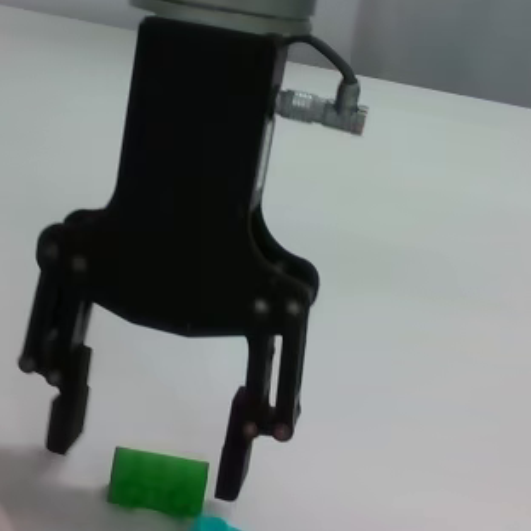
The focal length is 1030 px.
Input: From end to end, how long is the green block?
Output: About 31 mm, I think.
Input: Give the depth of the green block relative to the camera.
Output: Roughly 340 mm from the viewpoint.
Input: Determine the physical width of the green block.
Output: I'd estimate 17 mm.
